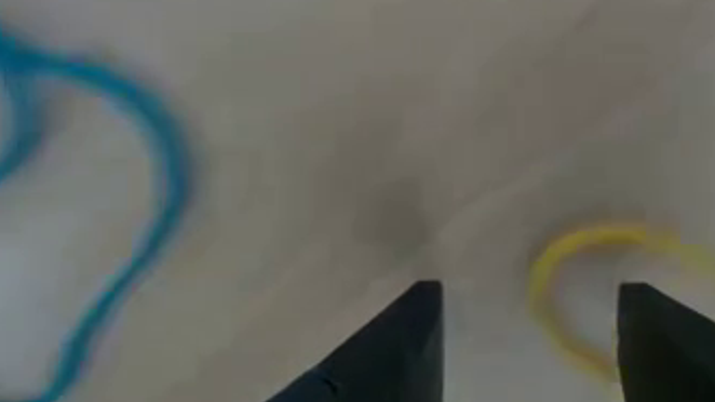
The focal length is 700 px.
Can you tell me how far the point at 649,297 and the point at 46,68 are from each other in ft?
0.310

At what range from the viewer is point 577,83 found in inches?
3.96

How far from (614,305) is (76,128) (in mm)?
89

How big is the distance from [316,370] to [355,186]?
1.58 inches

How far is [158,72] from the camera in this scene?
0.108m

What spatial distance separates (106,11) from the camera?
0.107m

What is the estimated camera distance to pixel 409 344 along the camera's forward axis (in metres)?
0.081

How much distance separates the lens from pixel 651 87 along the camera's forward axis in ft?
0.326

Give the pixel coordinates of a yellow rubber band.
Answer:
(577, 240)

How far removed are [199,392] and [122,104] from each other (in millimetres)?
51

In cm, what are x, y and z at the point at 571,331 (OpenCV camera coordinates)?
(3.6, 2.2, 11.3)

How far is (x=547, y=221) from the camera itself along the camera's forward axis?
0.108 meters

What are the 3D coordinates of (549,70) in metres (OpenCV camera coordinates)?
(0.029, -0.019, 0.101)

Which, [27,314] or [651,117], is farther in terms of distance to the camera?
[27,314]

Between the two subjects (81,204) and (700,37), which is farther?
(81,204)

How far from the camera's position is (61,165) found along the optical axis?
0.115 m

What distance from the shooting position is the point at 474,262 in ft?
0.366
